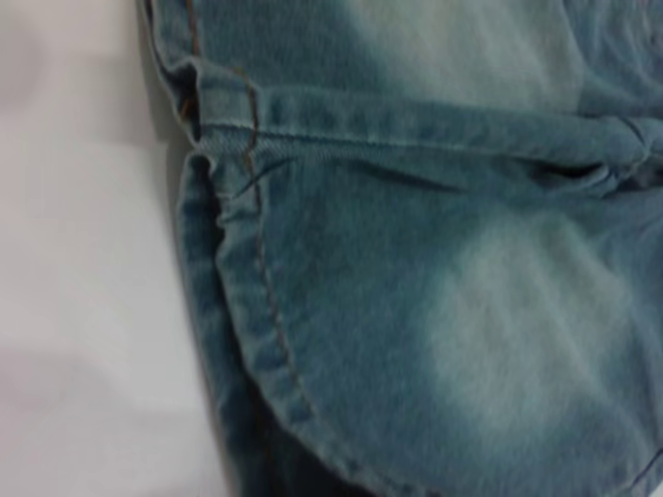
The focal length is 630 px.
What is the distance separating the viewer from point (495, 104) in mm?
303

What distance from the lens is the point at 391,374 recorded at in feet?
0.73

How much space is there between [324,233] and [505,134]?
85 mm

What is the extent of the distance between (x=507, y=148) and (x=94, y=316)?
16.7 cm

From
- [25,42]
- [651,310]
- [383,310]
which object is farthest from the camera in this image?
[651,310]

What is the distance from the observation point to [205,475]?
173 mm

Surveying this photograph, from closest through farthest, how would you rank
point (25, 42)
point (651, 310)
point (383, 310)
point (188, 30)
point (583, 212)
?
point (25, 42)
point (188, 30)
point (383, 310)
point (583, 212)
point (651, 310)

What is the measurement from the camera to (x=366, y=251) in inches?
8.70

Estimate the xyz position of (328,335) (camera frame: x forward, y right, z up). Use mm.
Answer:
(204, 1, -28)

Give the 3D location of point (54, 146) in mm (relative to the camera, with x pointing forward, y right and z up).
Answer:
(160, -68, 26)

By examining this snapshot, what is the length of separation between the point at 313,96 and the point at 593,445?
8.89 inches

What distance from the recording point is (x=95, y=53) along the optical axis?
0.562ft

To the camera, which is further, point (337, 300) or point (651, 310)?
point (651, 310)

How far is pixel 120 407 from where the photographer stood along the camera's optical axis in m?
0.16

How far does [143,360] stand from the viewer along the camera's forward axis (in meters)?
0.17

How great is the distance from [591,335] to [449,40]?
0.533ft

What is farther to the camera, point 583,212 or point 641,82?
point 641,82

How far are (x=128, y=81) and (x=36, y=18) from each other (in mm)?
27

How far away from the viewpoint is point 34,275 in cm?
15.2

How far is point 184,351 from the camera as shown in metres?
0.17

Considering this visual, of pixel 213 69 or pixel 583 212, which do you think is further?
pixel 583 212

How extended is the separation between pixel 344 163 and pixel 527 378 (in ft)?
0.43

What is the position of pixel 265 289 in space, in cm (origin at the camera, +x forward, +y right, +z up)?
(19.0, -1.8, -1.2)
